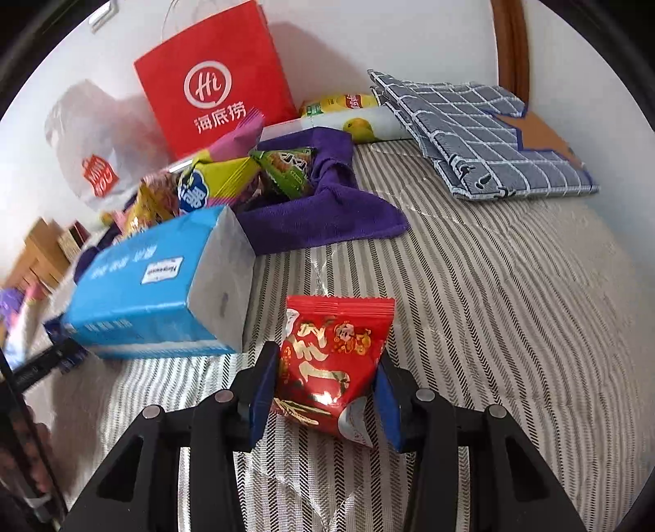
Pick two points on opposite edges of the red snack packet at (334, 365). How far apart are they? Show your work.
True span: about 4.0 cm
Opposite edges: (280, 358), (375, 371)
Apparent span = sqrt((375 - 280)^2 + (371 - 358)^2) = 96 px
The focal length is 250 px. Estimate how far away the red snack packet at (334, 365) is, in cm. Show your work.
Depth = focal length * true span / apparent span = 250 * 4.0 / 96 = 10.4 cm
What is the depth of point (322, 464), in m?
0.093
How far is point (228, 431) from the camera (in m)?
0.063
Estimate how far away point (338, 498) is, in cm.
8.1
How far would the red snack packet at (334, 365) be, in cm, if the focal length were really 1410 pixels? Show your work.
Depth = focal length * true span / apparent span = 1410 * 4.0 / 96 = 58.8 cm
